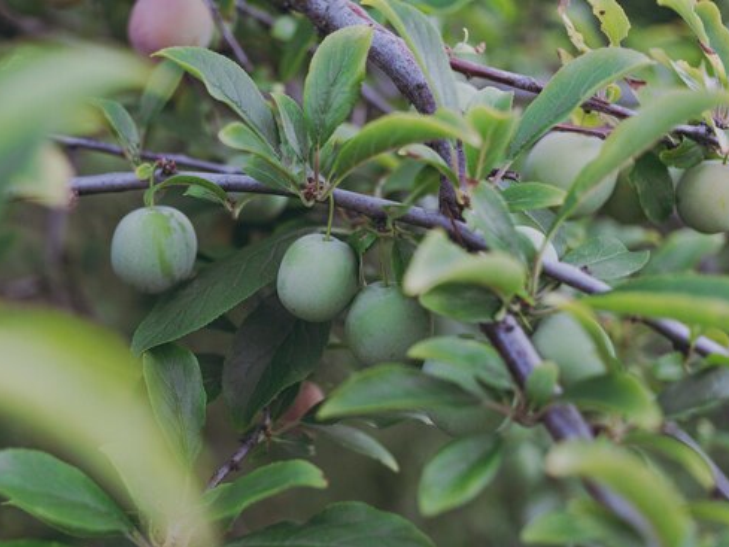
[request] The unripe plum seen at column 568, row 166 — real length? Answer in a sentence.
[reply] Measured end to end, the unripe plum seen at column 568, row 166 is approximately 31 mm.
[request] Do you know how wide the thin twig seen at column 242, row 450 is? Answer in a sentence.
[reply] The real-world width of the thin twig seen at column 242, row 450 is close to 4 mm.
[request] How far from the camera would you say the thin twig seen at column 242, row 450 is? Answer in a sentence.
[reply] The photo places the thin twig seen at column 242, row 450 at a depth of 477 mm.
